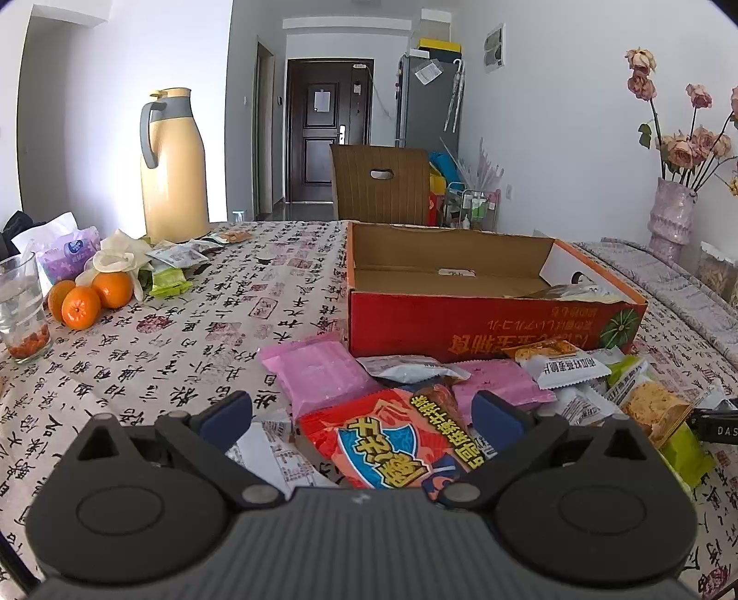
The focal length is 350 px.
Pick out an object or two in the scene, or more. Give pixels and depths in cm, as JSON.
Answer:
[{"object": "flat pink packet", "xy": [318, 374], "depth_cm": 25.3}, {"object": "blue emblem", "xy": [392, 439], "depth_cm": 19.3}]

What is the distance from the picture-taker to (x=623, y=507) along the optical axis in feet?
0.141

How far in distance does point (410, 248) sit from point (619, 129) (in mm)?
1094

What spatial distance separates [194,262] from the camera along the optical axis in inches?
18.05

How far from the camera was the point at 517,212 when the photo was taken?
1.794 meters

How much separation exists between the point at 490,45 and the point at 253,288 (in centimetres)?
256.8

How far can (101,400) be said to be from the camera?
0.222 m

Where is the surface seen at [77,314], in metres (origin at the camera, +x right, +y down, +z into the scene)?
(-0.330, 0.006, 0.297)

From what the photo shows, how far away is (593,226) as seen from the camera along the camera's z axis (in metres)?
1.108

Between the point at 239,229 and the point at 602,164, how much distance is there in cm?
128.1

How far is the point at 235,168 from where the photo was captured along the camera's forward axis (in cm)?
272.3

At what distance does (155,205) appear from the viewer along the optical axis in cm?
55.4

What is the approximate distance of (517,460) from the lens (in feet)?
0.224

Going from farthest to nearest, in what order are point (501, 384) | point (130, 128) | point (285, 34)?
point (285, 34) → point (130, 128) → point (501, 384)

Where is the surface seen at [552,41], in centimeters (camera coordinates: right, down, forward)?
(94.2, -132.7, 112.5)

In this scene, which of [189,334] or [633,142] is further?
[633,142]

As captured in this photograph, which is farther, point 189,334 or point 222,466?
point 189,334

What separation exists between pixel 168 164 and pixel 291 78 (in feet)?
14.726
